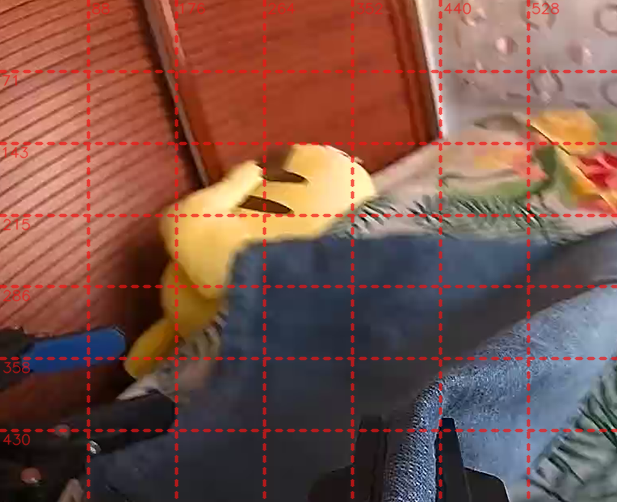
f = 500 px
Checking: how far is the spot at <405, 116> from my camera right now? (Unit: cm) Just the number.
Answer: 122.9
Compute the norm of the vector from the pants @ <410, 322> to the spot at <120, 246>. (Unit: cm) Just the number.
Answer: 64.1
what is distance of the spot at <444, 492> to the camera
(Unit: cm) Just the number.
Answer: 8.4
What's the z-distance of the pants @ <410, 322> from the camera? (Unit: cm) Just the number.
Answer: 26.2
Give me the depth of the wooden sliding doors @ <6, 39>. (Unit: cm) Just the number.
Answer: 59.3
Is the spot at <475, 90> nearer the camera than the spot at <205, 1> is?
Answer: No
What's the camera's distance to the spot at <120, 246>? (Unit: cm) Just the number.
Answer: 78.8
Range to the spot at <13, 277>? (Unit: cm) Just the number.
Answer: 64.9
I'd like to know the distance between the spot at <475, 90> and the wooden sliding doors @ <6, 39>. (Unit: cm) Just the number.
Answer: 201.4
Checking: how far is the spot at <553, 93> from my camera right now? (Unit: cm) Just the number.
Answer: 190.4
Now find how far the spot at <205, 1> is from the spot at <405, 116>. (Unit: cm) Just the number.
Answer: 62.8
